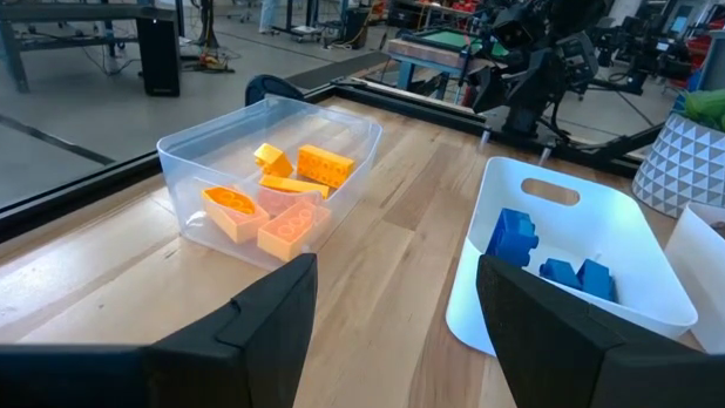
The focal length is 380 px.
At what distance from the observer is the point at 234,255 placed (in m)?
0.32

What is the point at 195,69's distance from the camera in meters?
3.65

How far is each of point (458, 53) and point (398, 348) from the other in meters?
1.67

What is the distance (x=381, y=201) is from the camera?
0.43 m

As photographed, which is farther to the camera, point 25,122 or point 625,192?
point 25,122

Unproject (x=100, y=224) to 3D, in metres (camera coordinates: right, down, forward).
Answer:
(-0.223, 0.018, 0.324)

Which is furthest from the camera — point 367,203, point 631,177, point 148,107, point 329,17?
point 329,17

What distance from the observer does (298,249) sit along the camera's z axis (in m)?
0.31

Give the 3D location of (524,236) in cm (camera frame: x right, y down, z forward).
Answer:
(10.3, 2.0, 23.8)

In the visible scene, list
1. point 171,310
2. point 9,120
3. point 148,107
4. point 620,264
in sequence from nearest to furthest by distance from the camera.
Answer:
point 171,310
point 620,264
point 9,120
point 148,107

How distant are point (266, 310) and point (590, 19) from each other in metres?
0.60

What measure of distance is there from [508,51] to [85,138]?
8.029 feet

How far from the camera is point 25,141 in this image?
2086mm

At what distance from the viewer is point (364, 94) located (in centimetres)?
76.4

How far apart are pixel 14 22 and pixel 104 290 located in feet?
11.80

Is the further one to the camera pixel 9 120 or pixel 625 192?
pixel 9 120

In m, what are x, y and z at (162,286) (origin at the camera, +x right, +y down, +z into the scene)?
(-0.145, 0.060, 0.277)

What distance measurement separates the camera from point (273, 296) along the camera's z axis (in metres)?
0.08

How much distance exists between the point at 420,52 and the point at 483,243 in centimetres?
155.0

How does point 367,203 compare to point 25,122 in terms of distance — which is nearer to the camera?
point 367,203

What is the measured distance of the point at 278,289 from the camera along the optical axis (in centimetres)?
8.0

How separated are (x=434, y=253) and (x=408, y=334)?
0.11 meters

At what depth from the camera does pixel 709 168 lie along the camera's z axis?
1.576 feet
